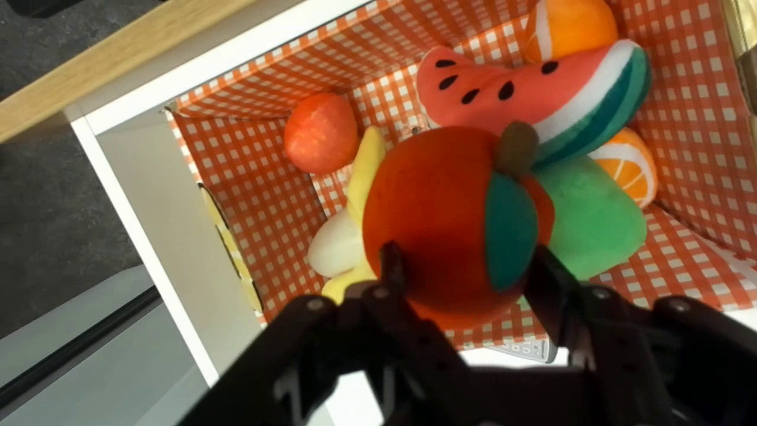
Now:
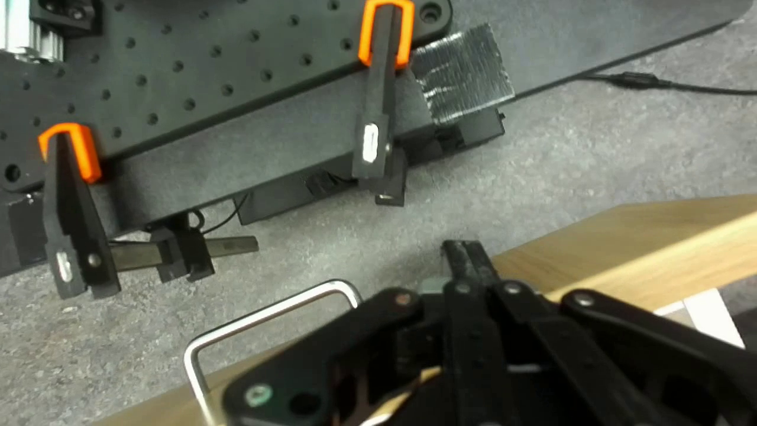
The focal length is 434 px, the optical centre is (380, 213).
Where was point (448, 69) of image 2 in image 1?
out of view
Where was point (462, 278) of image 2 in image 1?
on the gripper
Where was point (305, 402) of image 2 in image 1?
on the gripper
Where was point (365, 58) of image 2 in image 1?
out of view
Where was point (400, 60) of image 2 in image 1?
out of view
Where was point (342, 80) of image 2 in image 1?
out of view
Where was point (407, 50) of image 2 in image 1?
out of view
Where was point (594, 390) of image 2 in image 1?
on the gripper
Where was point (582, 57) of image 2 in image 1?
out of view
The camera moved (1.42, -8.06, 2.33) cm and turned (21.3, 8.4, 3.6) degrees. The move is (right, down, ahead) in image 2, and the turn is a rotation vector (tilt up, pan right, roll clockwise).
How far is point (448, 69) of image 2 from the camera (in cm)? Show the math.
In image 1: out of view, so can't triangulate
Depth by eye: about 25.4 cm
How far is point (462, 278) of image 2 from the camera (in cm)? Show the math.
In image 1: it moves with the camera, so can't triangulate
Depth by eye: about 13.4 cm
